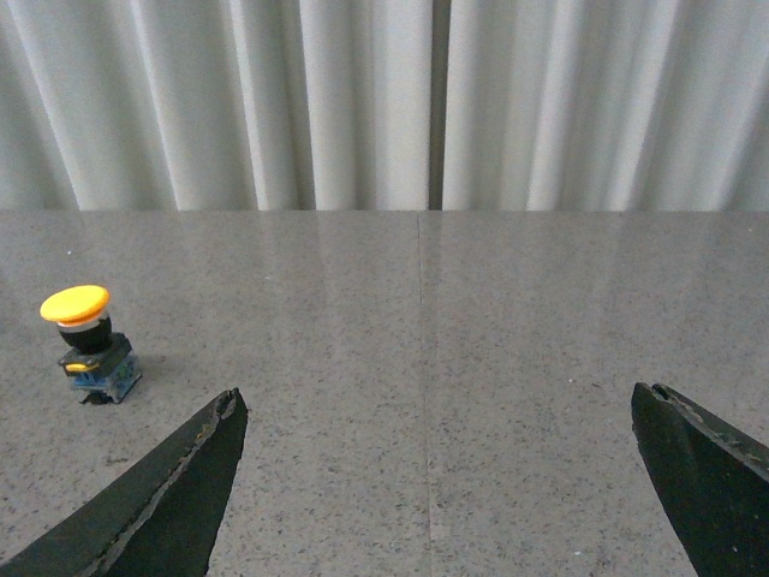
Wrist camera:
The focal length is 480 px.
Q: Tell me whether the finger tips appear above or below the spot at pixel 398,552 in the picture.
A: above
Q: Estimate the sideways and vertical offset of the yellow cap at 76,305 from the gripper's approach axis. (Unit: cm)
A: left by 20.3 centimetres, down by 8.6 centimetres
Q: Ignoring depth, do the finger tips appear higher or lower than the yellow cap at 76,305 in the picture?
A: lower
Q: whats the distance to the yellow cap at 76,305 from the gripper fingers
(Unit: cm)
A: 28.4 centimetres
